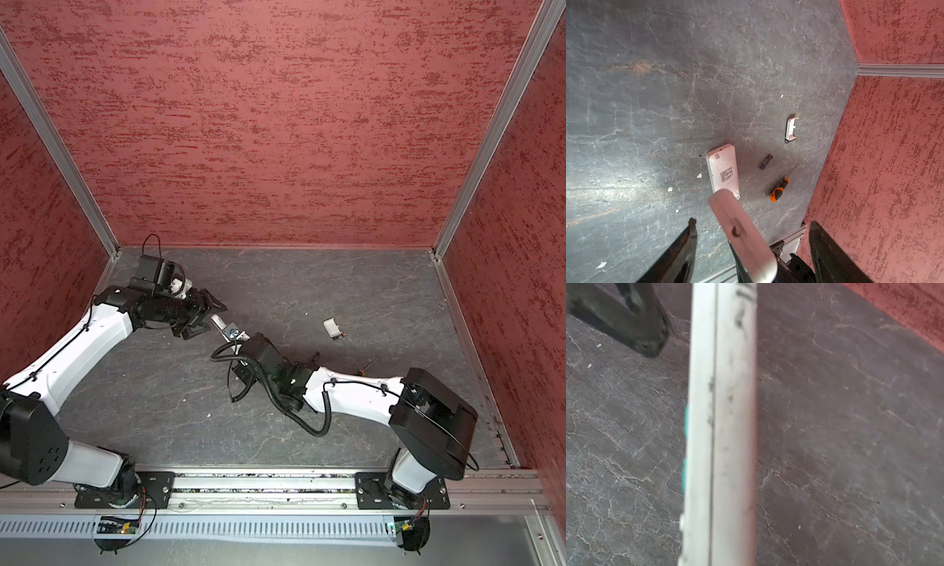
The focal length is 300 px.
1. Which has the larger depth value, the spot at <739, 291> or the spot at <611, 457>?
The spot at <611, 457>.
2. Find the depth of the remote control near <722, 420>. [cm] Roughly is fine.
6 centimetres.
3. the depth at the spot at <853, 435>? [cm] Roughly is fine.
34 centimetres.
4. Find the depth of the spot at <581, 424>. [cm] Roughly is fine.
26 centimetres.
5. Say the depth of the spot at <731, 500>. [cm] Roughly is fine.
6 centimetres.
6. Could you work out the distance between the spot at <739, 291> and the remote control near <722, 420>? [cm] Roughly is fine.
3 centimetres.
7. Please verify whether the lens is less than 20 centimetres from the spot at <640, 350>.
Yes.
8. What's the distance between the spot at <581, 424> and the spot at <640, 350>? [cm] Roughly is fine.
20 centimetres.
